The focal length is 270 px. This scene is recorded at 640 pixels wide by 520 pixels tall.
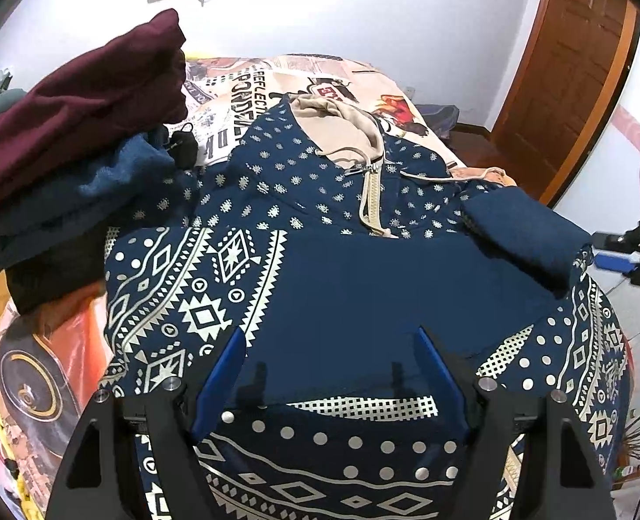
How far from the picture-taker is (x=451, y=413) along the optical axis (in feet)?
0.226

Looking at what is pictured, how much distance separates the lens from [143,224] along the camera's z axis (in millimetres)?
195

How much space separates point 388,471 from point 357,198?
0.780ft

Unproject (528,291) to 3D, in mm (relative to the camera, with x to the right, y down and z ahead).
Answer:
(180, 28, 182)

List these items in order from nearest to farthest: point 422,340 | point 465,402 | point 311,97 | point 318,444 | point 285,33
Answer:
point 465,402 < point 422,340 < point 318,444 < point 311,97 < point 285,33

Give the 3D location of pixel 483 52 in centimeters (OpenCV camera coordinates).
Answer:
(107.1, -138.6, 112.6)

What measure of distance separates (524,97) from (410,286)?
2.032m

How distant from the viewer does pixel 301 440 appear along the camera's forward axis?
128 millimetres

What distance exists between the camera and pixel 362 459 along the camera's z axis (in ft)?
0.383

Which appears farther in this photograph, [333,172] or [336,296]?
[333,172]

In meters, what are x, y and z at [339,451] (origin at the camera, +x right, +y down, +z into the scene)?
(0.010, 0.107, 0.122)

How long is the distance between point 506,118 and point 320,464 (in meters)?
2.242

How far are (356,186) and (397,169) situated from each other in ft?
0.184

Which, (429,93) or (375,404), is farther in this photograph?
(429,93)

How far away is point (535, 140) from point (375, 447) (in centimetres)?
203.4

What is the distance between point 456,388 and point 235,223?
209mm

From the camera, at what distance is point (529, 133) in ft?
4.186

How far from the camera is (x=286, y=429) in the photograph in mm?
133

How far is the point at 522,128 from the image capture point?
132.5 cm

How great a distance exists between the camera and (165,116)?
0.571 feet

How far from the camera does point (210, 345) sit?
6.26 inches

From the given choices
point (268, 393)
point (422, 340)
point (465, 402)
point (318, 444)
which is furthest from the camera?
point (268, 393)

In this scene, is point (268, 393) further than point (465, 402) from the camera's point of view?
Yes
